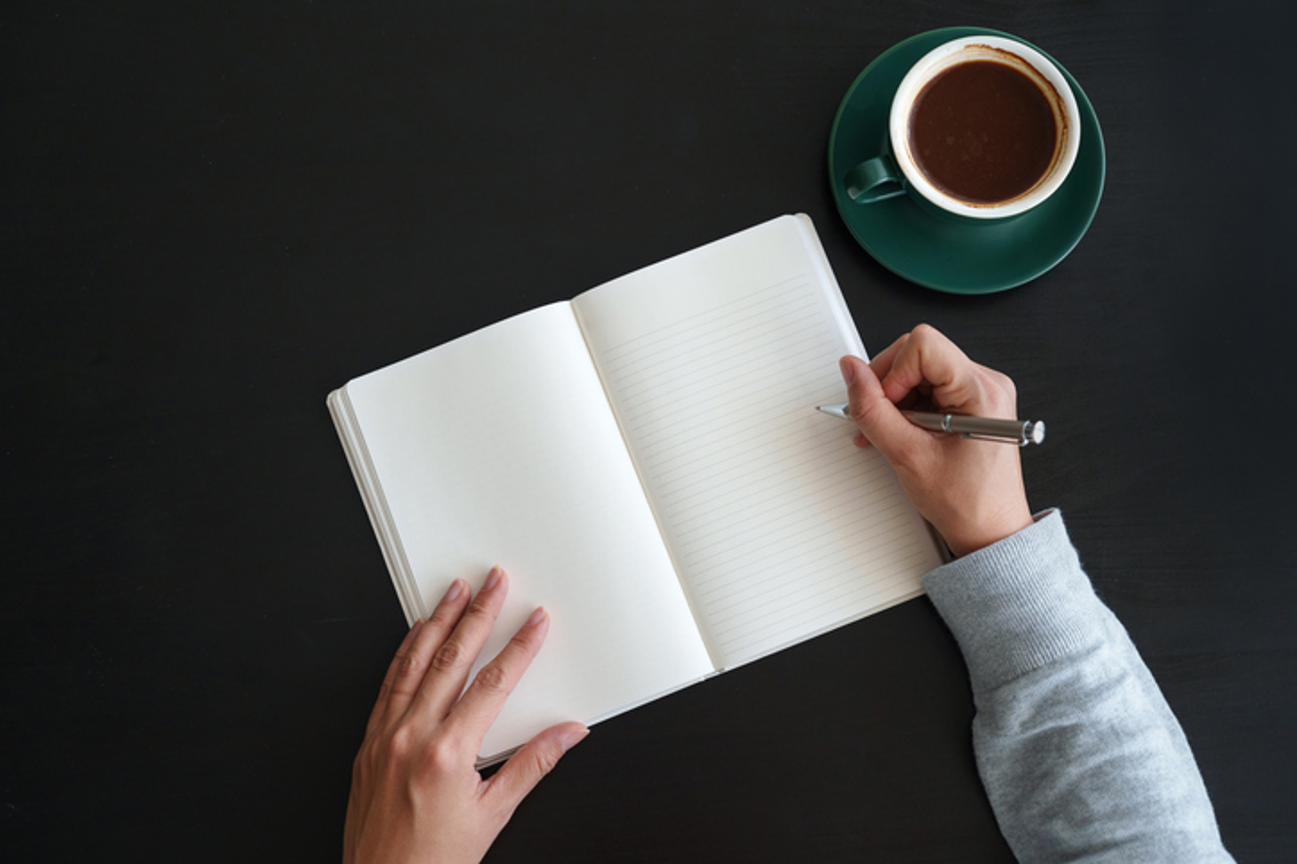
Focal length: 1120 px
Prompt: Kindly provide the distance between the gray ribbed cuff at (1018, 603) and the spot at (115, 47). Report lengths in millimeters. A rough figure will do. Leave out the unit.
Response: 589

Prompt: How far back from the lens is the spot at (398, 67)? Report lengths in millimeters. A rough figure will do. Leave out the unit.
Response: 636

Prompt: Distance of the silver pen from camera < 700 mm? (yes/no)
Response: yes

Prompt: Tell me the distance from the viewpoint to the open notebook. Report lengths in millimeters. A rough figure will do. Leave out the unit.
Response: 616

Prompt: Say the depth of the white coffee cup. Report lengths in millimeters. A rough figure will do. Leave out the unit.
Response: 571

